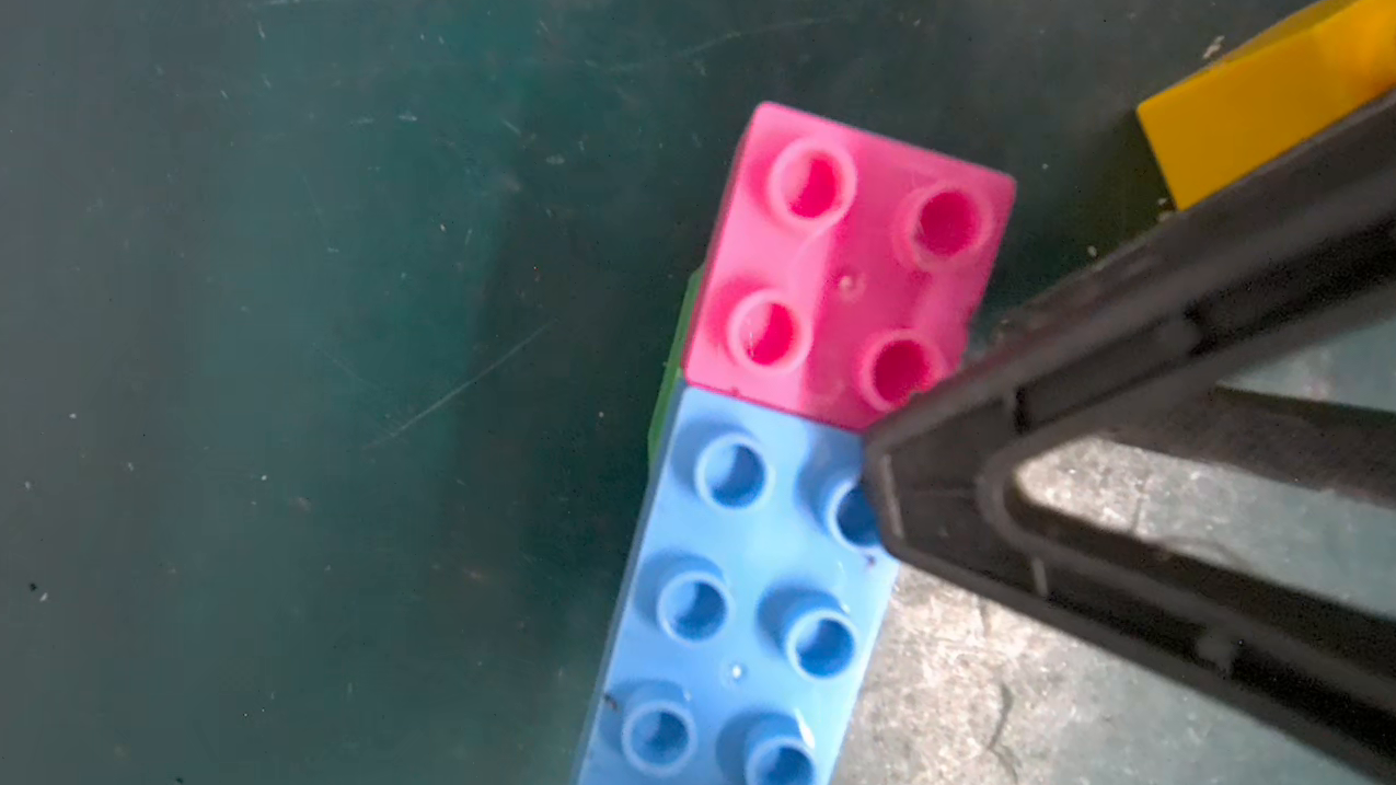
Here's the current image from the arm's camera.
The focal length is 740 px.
Side to side, the width of the pink brick at (862, 224) is about 3.3 centimeters.
The distance of the blue brick at (760, 572) from the pink brick at (862, 224) is about 4.3 centimeters.
The range from the camera to the pink brick at (862, 224) is 9.2 centimeters.
